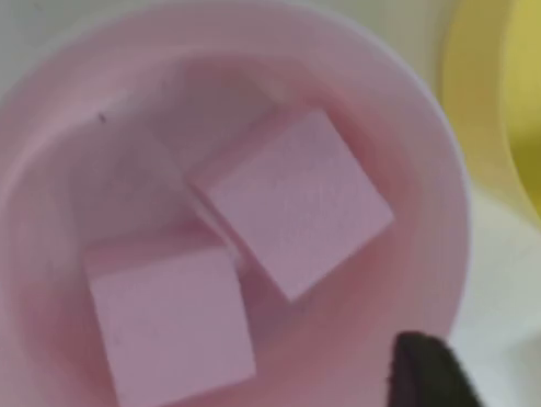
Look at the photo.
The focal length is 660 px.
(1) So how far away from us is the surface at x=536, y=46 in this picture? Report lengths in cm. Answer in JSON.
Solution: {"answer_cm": 22.3}
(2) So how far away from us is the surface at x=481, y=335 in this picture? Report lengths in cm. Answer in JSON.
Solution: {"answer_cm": 22.3}
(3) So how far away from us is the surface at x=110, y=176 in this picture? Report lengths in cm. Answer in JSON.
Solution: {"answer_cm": 18.2}
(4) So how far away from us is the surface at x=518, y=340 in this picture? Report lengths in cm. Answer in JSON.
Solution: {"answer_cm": 22.8}
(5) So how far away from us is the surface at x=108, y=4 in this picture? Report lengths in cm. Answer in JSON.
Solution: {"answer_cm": 17.2}
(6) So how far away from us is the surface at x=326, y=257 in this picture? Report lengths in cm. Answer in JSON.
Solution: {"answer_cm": 18.0}
